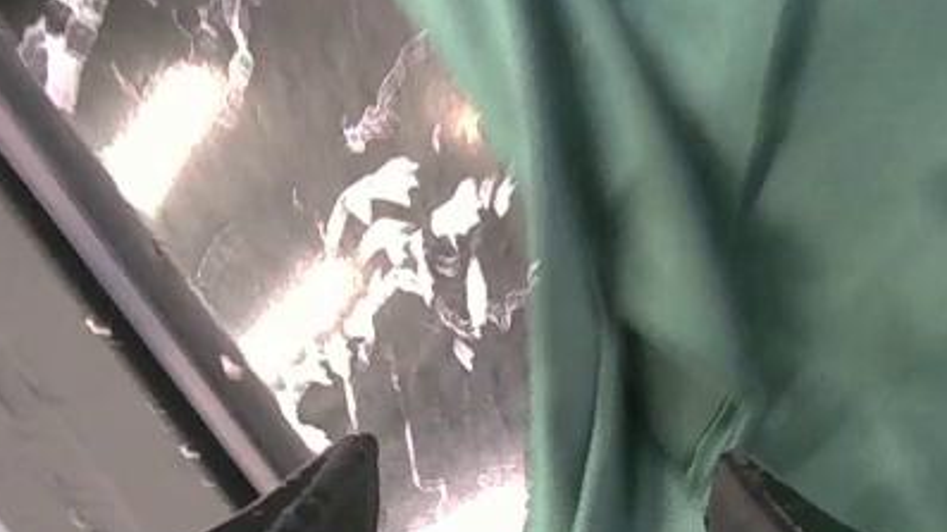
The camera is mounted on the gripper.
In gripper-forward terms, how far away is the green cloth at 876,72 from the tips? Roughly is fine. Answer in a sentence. The along-axis distance from the fingertips to the green cloth at 876,72 works out to 6 centimetres.
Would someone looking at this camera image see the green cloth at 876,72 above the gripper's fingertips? Yes.
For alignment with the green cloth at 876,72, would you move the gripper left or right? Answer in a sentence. To center on the green cloth at 876,72, the arm must translate right.
